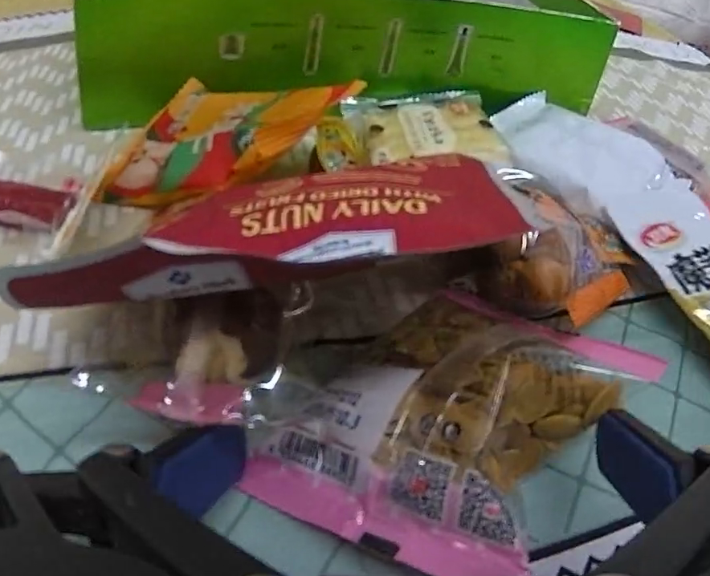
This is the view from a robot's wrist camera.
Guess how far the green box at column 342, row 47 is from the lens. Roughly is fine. 26 cm
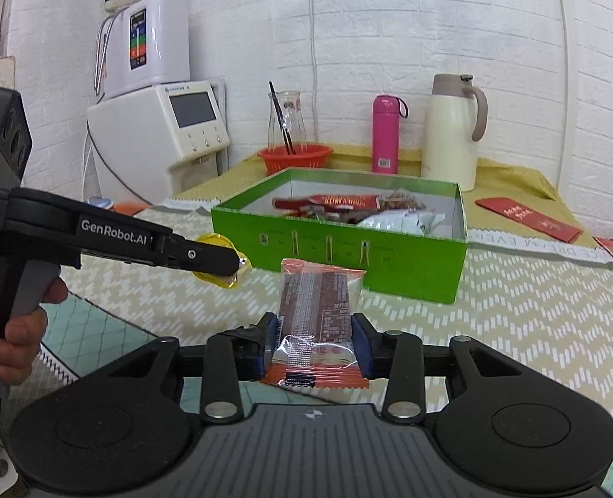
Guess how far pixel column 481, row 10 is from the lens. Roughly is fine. 50 cm
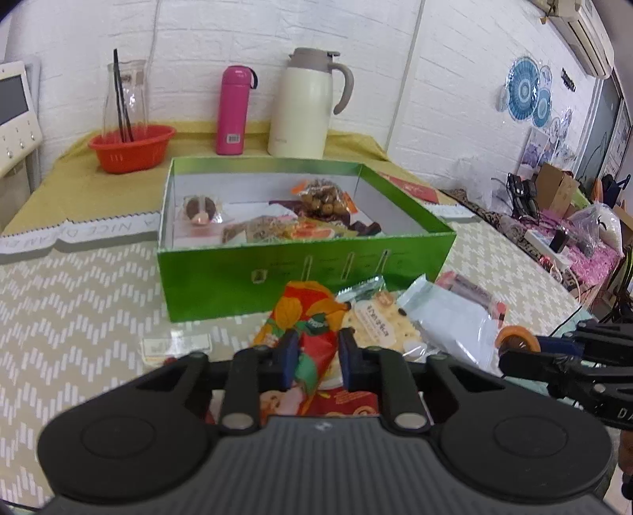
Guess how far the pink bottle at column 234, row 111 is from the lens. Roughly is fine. 53 cm
